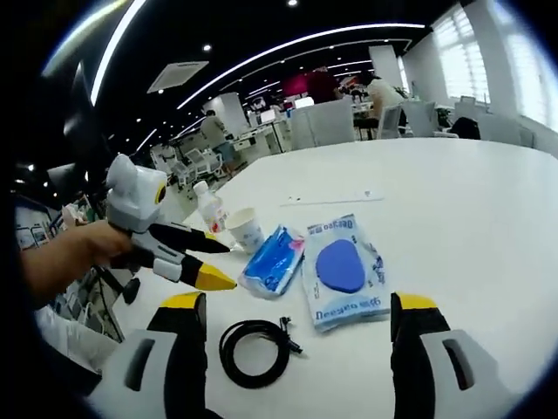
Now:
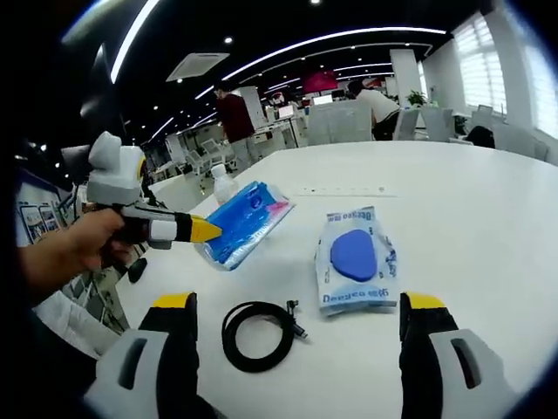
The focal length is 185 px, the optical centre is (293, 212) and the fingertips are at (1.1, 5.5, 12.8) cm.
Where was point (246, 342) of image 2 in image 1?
[244, 360]
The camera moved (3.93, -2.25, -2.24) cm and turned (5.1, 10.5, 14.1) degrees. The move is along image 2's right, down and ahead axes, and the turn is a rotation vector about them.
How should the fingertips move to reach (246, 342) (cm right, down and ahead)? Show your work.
Same point in image 1: (244, 360)
Lens distortion: too large to triangulate
Depth ≈ 22.9 cm
Right of the camera ≈ -7.3 cm
Down from the camera ≈ 20.2 cm
Offset = (right, down, depth) - fingertips = (-7.3, 20.2, 22.9) - (1.1, 5.5, 12.8) = (-8.4, 14.7, 10.1) cm
Between the fingers? no
